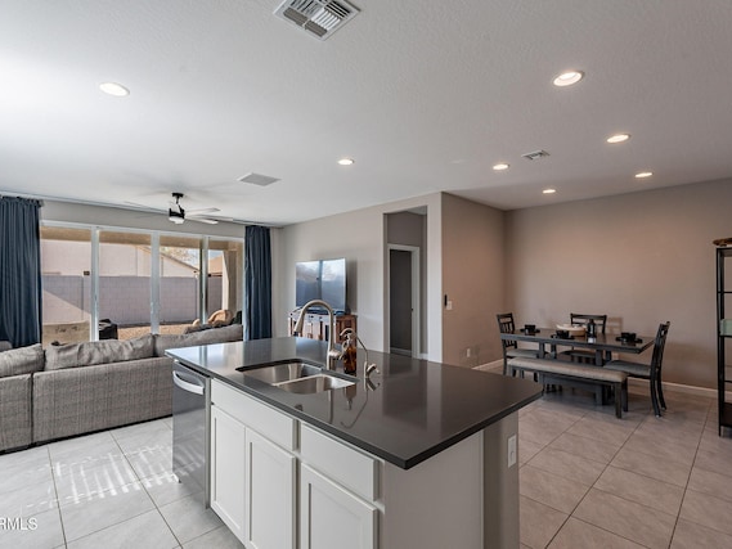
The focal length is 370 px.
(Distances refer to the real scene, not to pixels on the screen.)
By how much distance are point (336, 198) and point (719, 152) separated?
13.6ft

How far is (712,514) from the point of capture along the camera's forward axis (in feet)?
7.47

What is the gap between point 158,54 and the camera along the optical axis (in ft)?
6.30

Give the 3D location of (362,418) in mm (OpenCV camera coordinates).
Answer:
(-14, 522, 1337)

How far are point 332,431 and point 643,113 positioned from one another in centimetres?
304

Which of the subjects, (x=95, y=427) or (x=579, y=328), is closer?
(x=95, y=427)

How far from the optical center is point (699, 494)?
2484 millimetres

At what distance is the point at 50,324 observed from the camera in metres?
5.43

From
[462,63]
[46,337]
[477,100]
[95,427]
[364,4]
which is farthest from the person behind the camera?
[46,337]

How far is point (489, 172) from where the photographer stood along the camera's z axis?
4.12 m

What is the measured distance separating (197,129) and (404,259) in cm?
505

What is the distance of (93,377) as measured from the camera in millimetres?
3254

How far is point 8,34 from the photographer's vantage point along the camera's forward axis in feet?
5.71

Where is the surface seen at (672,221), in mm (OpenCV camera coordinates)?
(3884, -669, 4788)

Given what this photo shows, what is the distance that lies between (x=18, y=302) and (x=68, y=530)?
14.3 feet

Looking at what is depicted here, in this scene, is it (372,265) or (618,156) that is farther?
(372,265)

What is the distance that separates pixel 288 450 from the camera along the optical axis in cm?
152

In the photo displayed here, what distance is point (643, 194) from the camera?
498 centimetres

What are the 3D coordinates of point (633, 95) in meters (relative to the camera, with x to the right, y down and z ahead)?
(1.72, -1.15, 2.42)

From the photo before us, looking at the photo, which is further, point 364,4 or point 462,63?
point 462,63

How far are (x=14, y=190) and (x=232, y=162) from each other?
3500 millimetres

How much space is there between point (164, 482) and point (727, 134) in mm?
5117

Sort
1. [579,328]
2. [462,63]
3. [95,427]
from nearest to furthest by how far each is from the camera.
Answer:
[462,63]
[95,427]
[579,328]
